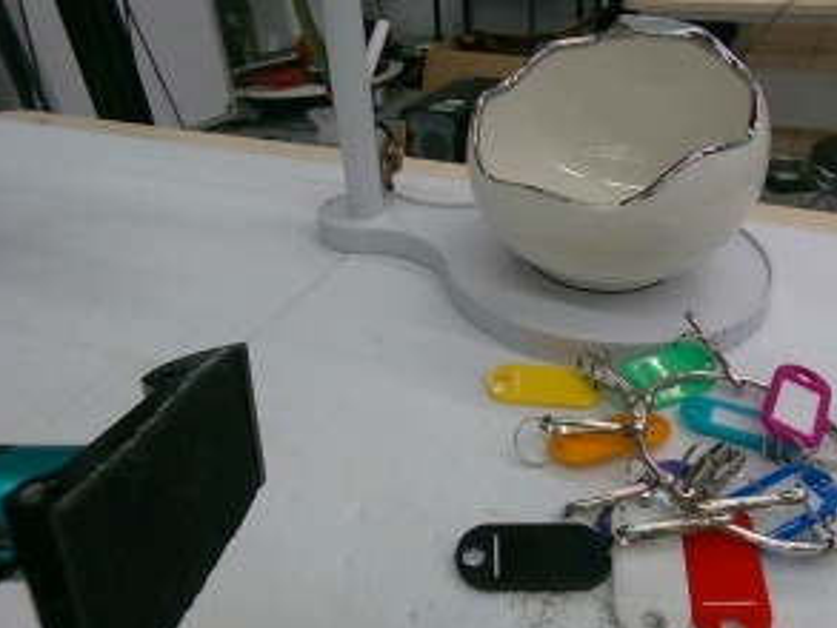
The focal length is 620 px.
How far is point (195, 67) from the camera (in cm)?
255.2
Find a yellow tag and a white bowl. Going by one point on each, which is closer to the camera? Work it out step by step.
Yellow tag: at (521, 383), depth ≈ 25.7 cm
White bowl: at (618, 135), depth ≈ 32.4 cm
Depths: 25.7 < 32.4
Closer: yellow tag
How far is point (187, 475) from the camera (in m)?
0.070
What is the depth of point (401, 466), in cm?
22.5
